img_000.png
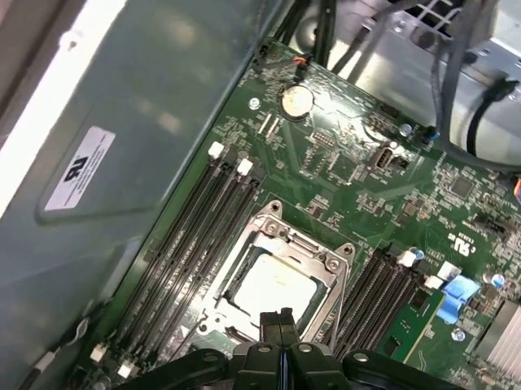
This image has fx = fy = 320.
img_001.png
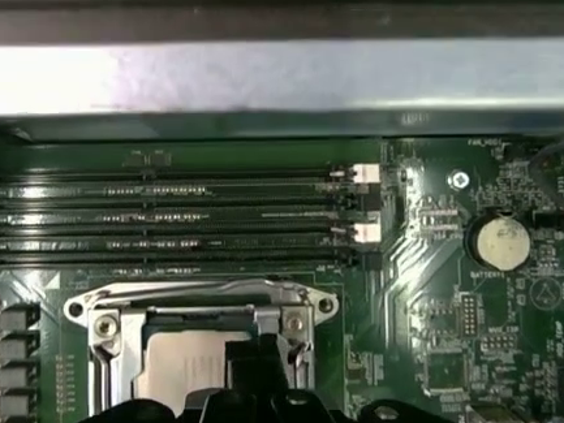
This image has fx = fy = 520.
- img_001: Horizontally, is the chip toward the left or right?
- Left.
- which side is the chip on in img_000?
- Right.
